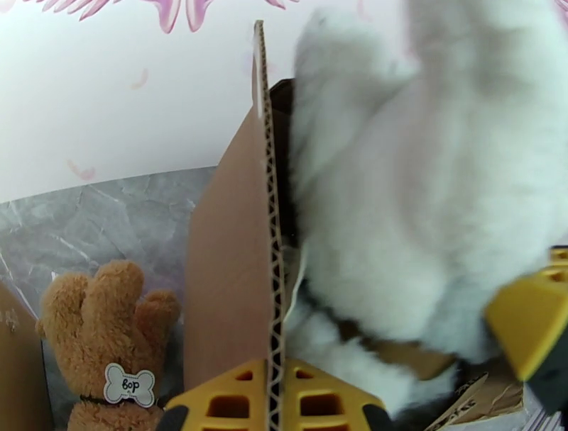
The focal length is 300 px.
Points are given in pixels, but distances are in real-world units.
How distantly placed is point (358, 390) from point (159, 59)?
47.9 cm

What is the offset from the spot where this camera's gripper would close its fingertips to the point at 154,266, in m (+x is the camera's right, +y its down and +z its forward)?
(-0.175, 0.014, 0.299)

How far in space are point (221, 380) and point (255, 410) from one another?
0.02 meters

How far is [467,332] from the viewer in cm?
8.8

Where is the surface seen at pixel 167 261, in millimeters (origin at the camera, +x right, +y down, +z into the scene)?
(-156, 55, 400)

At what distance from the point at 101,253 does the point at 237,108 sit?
0.33m

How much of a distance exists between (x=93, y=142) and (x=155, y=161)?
128 mm

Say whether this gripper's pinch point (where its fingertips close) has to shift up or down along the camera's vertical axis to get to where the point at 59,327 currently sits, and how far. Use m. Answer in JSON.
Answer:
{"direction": "down", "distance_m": 0.050}

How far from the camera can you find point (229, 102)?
483 mm

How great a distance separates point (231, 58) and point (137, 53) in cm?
15.4

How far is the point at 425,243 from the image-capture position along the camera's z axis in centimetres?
8.1

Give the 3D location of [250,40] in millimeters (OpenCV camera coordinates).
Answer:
(-43, -293, 413)

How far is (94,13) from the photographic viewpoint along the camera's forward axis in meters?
0.28

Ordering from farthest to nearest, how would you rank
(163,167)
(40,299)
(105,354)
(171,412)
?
(163,167) → (40,299) → (105,354) → (171,412)

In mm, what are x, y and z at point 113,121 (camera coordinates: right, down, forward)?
(-276, -168, 422)

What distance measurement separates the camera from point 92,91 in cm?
36.9

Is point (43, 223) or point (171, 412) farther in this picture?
point (43, 223)

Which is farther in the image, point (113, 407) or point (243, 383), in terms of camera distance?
point (113, 407)

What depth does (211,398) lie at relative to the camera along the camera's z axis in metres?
0.06

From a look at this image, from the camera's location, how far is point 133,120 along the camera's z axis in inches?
17.22

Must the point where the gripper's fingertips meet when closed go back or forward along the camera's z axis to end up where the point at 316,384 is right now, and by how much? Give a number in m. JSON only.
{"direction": "back", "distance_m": 0.019}

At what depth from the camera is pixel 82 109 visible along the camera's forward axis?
381mm

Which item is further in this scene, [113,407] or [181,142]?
[181,142]

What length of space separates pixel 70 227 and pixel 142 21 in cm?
34.6

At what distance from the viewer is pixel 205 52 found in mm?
404

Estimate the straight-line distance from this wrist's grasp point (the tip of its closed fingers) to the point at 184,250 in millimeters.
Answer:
354

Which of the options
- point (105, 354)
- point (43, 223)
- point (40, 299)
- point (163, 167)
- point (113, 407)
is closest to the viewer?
point (113, 407)
